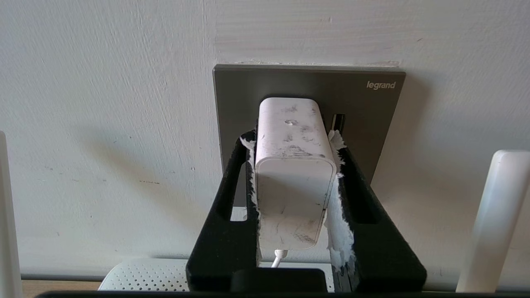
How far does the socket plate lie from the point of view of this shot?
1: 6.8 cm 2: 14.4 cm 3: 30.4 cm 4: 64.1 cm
2
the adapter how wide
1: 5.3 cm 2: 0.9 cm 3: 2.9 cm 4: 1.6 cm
3
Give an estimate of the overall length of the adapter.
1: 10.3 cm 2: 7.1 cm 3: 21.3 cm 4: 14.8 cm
2
